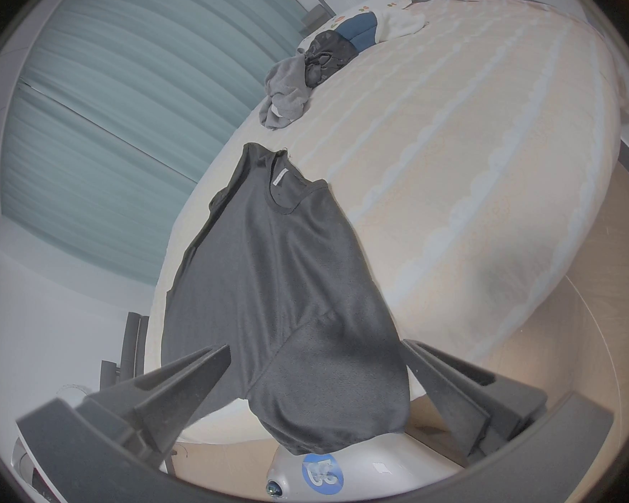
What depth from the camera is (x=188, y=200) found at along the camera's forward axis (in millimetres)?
1186

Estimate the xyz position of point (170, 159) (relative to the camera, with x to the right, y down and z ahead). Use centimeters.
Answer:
(-120.4, -77.5, 120.8)

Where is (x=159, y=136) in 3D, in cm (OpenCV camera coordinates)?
(-122.6, -92.0, 104.9)

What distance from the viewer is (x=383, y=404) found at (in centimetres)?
9.1

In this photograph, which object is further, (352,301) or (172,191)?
(172,191)

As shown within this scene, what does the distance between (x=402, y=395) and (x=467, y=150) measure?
0.620 ft

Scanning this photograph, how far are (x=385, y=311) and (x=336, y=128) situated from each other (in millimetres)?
262

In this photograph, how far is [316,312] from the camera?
0.494 feet

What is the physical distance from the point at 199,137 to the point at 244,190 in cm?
139.0

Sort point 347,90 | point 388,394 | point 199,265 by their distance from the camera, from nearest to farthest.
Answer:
point 388,394 → point 347,90 → point 199,265

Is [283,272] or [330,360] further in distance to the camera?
[283,272]

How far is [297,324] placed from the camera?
157 mm

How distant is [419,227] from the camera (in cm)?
12.8

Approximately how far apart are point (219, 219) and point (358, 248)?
37.5 centimetres

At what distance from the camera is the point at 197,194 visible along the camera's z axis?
36.64 inches

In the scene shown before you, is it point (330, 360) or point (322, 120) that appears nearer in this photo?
point (330, 360)

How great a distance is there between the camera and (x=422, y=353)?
7.2 cm

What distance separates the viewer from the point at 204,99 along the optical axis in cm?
101.9

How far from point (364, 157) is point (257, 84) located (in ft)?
5.140

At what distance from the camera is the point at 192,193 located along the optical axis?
1.168 metres

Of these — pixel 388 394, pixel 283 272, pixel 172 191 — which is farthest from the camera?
pixel 172 191

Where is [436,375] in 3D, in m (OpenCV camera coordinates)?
(0.048, 0.048, 0.057)

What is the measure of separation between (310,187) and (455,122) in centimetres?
17.3
